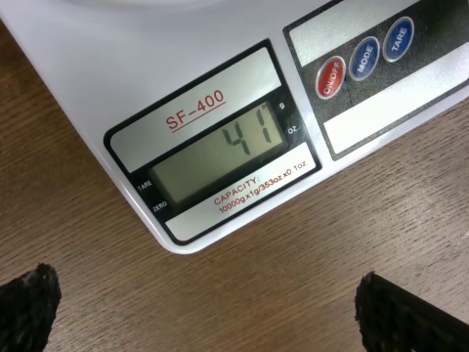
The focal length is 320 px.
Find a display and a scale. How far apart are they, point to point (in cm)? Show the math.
Display: pixel (248, 136), depth ~ 12.1 cm
Scale: pixel (229, 98), depth ~ 11.4 cm
Difference in the image plane ~ 1.5 cm
Depth difference = 12.1 - 11.4 = 0.7 cm
Total distance = sqrt(difference in the image plane**2 + depth difference**2) = sqrt(1.5**2 + 0.7**2) = 1.7 cm
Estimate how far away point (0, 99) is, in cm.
12.5
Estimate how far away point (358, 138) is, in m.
0.13
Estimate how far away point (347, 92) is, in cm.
12.2
